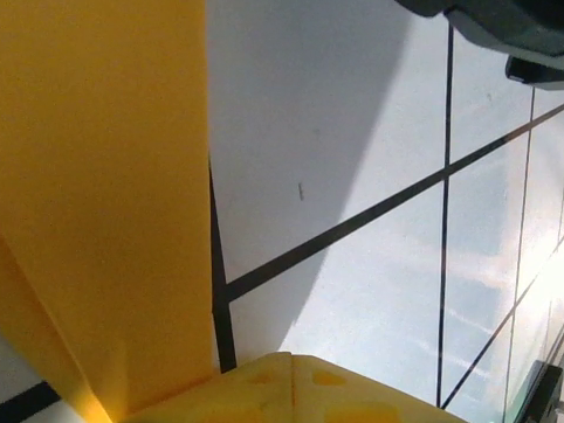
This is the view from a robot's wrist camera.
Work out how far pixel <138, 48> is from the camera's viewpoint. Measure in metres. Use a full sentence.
Seen from the camera, pixel <138, 48> lies at a depth of 0.063 m.
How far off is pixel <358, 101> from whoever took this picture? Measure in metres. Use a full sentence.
The z-distance from the camera to pixel <358, 101> is 0.108 m.
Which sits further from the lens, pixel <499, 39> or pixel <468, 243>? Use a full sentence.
Of the pair pixel <468, 243> and pixel <499, 39>, the one farther out is pixel <468, 243>.
